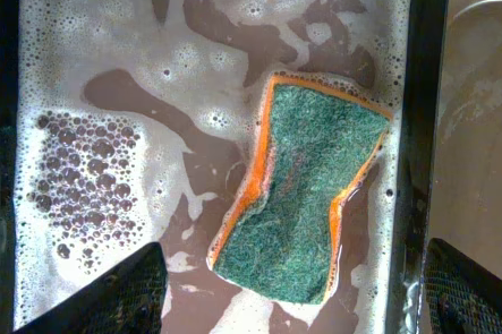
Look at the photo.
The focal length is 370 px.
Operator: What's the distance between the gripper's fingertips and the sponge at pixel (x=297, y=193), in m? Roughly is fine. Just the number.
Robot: 0.06
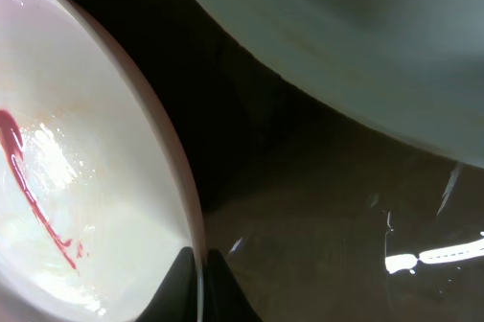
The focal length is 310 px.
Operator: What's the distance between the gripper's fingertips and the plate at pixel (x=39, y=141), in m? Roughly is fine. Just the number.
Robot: 0.08
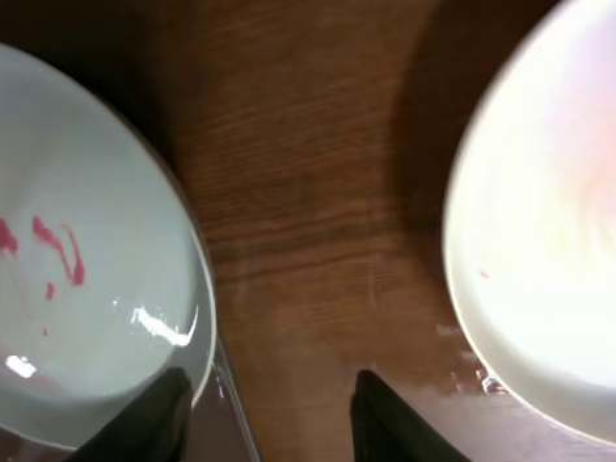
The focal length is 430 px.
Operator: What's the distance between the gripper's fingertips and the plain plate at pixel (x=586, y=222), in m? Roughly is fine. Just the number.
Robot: 0.15
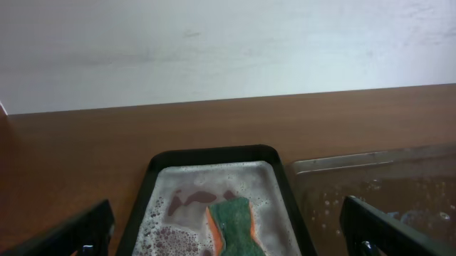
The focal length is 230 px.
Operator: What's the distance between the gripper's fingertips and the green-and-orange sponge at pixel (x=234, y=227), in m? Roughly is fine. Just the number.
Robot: 0.17
